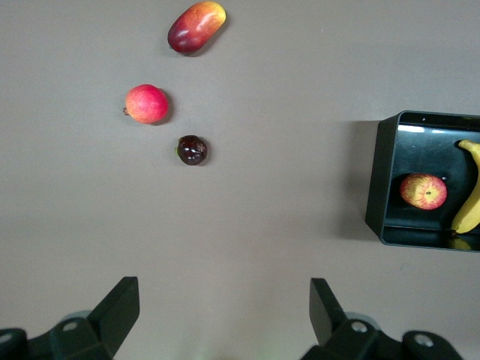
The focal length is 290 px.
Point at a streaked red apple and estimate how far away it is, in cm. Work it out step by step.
Position in the image: (424, 190)
Edge pixels: (423, 173), (423, 208)
Size in pixels = 208 - 173 = 35 px
True size ≈ 6.8 cm
Distance = focal length × true size / size in pixels = 290 × 6.8 / 35 = 56.3 cm
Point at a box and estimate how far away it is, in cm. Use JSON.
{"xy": [417, 142], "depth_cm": 59.7}
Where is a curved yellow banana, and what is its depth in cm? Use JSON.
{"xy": [467, 219], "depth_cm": 57.6}
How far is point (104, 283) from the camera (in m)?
0.674
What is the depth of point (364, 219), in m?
0.626
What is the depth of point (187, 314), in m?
0.675
